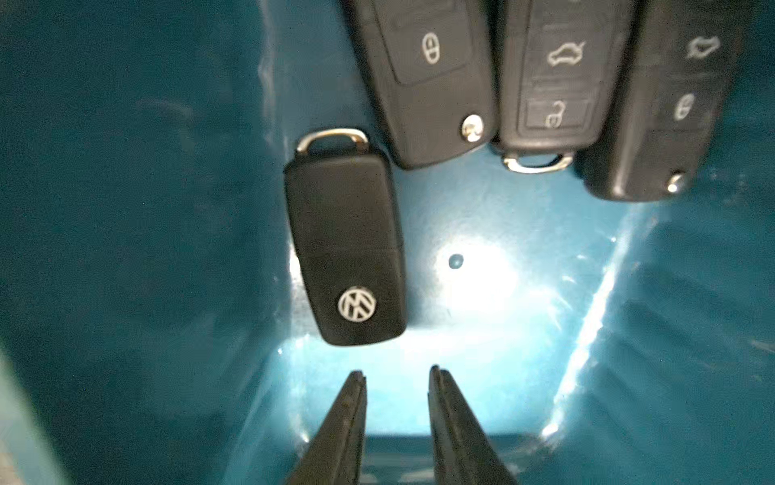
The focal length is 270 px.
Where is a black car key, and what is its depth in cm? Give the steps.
Location: (343, 214)
Edge pixels: (328, 130), (365, 343)
Apparent size = sqrt((365 - 328)^2 + (343 - 130)^2) = 216 px
Physical size ≈ 6.5 cm
Depth = focal length * physical size / apparent size = 270 * 6.5 / 216 = 8.1 cm
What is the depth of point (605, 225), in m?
0.11
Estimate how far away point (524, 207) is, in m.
0.10
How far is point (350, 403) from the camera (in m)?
0.08
